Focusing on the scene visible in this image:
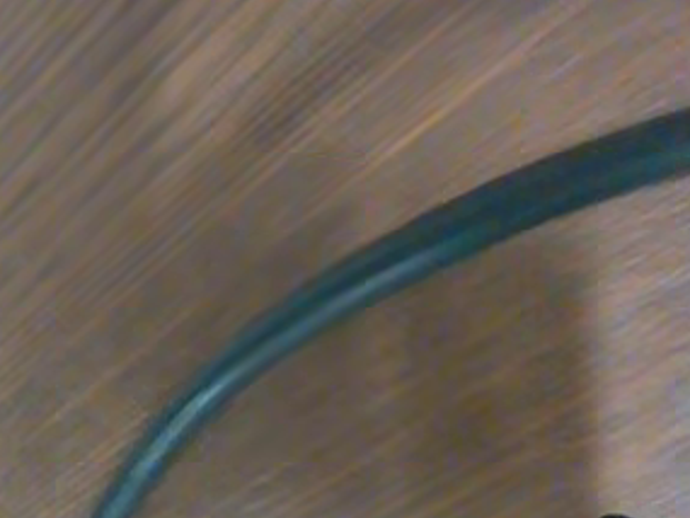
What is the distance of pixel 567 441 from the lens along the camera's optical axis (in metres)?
0.125

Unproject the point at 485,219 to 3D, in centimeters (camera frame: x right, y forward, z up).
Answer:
(2.1, 12.5, 0.6)

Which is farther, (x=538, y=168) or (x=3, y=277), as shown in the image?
(x=3, y=277)

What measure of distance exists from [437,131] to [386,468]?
55 mm

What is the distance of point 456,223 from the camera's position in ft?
0.415

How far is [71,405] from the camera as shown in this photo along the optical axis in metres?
0.147

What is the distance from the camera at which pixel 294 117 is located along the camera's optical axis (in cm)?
13.4

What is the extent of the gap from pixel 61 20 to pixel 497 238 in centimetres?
9.0

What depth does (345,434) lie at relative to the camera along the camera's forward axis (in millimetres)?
133

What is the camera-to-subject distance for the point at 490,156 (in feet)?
0.413

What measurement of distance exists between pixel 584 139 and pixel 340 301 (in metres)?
0.044

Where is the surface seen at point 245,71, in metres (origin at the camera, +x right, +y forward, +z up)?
(-0.017, 0.136, 0.032)

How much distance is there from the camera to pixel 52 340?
0.485 ft

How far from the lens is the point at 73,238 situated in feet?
0.478

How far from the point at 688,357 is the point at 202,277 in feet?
0.251

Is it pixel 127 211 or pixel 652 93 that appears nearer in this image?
pixel 652 93

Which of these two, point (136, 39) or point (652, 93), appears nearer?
point (652, 93)

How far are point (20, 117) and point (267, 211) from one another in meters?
0.056

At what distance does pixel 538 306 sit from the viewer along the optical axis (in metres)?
0.125

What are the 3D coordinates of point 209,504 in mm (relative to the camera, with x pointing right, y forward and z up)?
(-25, 140, -45)

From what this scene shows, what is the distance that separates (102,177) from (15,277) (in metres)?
0.028
